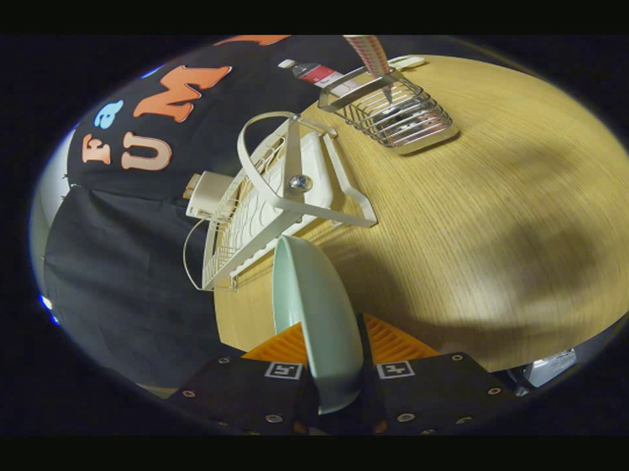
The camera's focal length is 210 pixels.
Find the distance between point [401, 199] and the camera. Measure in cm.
19.0 cm
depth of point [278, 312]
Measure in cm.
23.9 cm
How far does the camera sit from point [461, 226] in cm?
13.9 cm
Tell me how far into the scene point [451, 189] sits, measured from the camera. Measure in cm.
15.1 cm
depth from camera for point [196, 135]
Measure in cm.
62.0 cm
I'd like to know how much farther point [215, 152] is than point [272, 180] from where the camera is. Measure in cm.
28.9 cm
